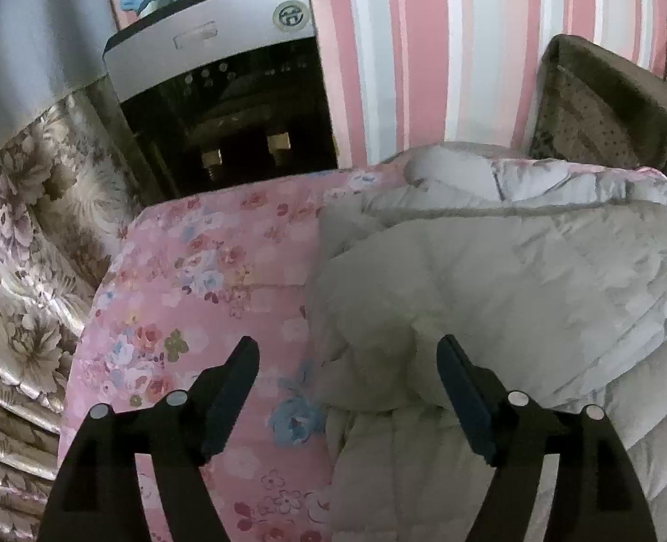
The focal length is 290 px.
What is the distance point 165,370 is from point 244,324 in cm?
8.7

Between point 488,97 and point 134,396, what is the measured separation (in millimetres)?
978

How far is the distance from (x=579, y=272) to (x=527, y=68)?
31.55 inches

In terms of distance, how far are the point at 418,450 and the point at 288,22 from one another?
47.8 cm

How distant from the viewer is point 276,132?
48.0 cm

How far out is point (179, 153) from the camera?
0.460 m

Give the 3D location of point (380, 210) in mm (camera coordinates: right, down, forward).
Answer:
(38, -49, 232)

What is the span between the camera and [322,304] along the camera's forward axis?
0.170 meters

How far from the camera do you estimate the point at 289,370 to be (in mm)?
208

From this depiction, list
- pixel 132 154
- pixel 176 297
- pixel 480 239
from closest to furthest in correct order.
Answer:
1. pixel 480 239
2. pixel 176 297
3. pixel 132 154

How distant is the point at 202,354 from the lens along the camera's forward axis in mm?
224

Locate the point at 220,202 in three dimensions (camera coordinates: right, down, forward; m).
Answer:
(-0.150, -0.090, 0.362)

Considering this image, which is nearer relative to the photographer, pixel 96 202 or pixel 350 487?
pixel 350 487

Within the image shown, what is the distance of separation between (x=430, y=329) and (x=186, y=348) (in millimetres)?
204

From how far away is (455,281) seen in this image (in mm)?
145

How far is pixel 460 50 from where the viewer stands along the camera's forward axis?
1.790ft

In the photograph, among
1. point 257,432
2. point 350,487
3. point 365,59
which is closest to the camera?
point 350,487

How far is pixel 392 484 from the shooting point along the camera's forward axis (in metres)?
0.120

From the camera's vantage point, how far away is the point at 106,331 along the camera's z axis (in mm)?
251

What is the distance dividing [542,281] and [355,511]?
6.56 inches

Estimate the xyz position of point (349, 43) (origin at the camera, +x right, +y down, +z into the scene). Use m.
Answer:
(0.032, -0.554, 0.557)

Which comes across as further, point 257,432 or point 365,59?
point 365,59
